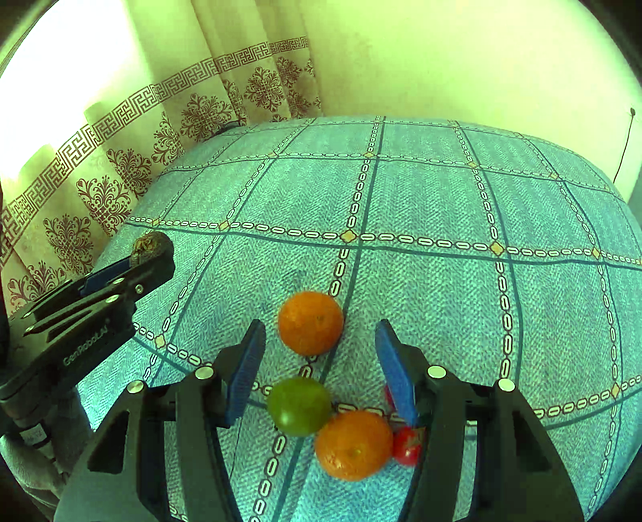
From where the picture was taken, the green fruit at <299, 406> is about 108 mm away.
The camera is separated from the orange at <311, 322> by 133 mm.
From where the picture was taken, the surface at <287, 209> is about 235 mm away.
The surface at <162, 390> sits 68 mm from the camera.
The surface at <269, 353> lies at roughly 156 mm from the camera.
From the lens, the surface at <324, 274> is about 186 mm away.
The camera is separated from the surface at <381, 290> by 168 mm.
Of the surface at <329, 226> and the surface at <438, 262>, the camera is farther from the surface at <329, 226>.
